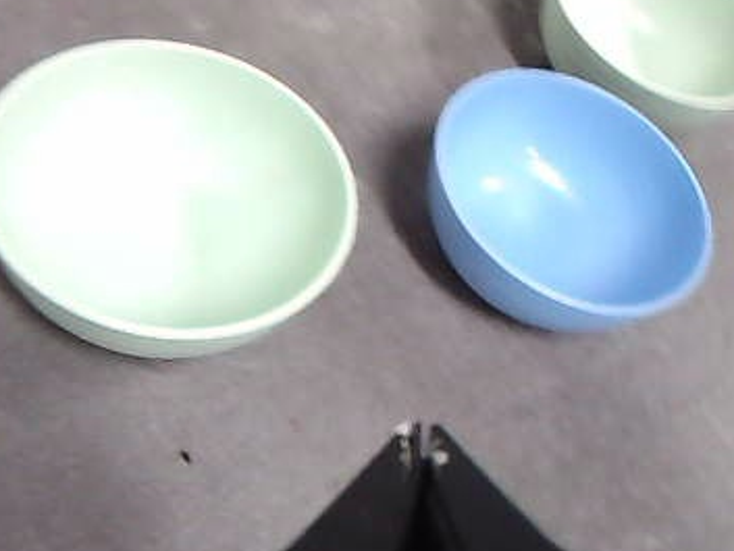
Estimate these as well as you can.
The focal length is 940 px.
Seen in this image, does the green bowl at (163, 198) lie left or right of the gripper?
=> Left.
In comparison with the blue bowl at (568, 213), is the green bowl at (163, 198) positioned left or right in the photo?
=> Left.
